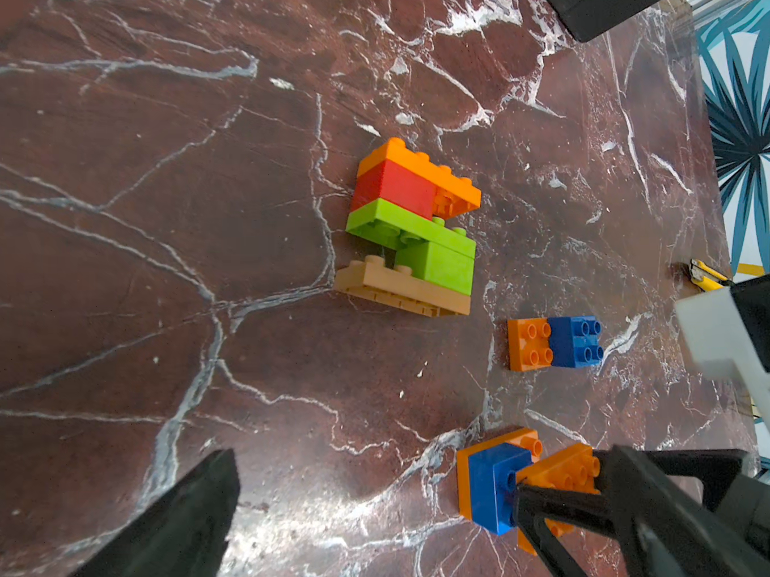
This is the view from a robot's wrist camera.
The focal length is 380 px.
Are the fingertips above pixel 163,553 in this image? Yes.
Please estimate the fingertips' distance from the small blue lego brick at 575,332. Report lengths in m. Around 0.195 m to the small blue lego brick at 575,332.
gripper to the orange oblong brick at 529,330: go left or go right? It's right for the orange oblong brick at 529,330.
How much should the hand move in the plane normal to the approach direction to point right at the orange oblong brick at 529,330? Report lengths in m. The sideways and vertical offset from the gripper's axis to the orange oblong brick at 529,330 is 0.074 m right and 0.074 m down.
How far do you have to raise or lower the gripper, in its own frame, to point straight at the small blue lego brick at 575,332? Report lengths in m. The up/down move of the end effector in its own frame that lines it up with the small blue lego brick at 575,332 is 0.077 m down.
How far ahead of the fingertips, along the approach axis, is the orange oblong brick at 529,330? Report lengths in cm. 14.3 cm from the fingertips.
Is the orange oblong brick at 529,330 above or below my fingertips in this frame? The orange oblong brick at 529,330 appears above the fingertips in the frame.
